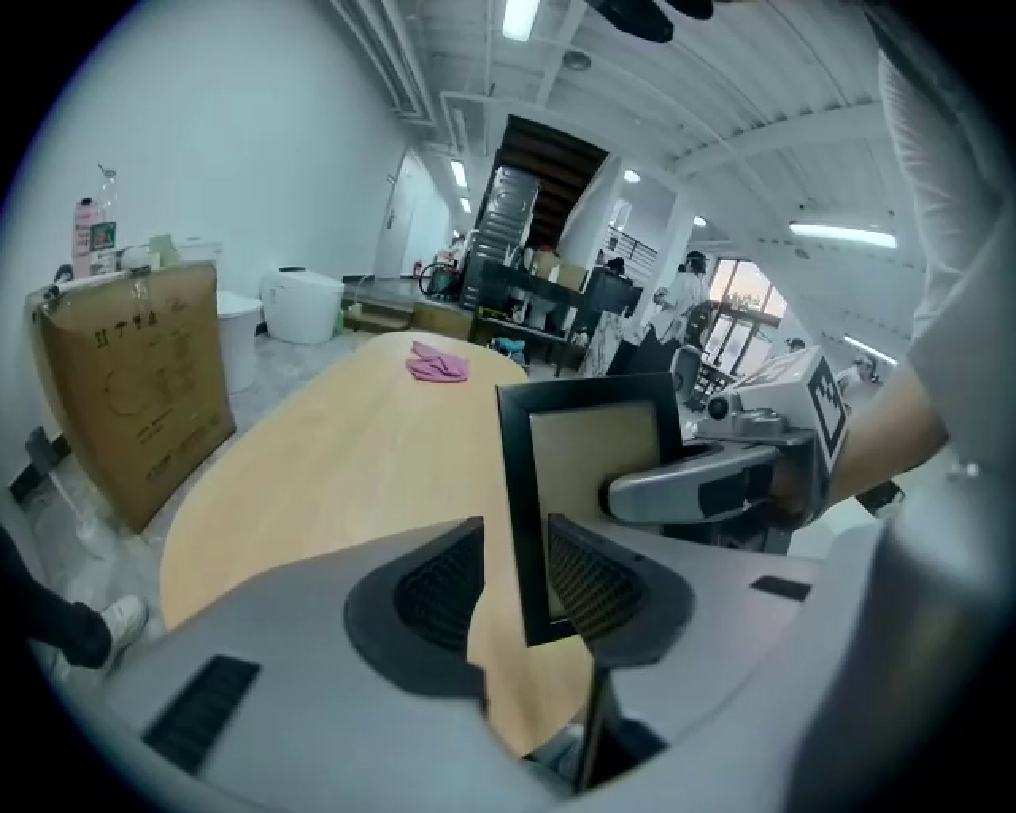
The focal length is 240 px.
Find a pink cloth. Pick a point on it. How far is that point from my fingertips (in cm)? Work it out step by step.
Where the fingertips would meet: at (529, 513), depth ≈ 11.0 cm
Pink cloth: at (437, 364), depth ≈ 57.0 cm
Ahead = object depth − fingertip depth = 57.0 − 11.0 = 46.0 cm
Right of the fingertips ≈ -19.4 cm
Down from the fingertips ≈ -14.8 cm
Total distance = √(ahead² + right² + down²) = √(46.0² + (-19.4)² + (-14.8)²) = 52.1 cm
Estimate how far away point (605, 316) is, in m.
2.467
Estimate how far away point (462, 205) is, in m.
4.303
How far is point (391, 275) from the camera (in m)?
3.461
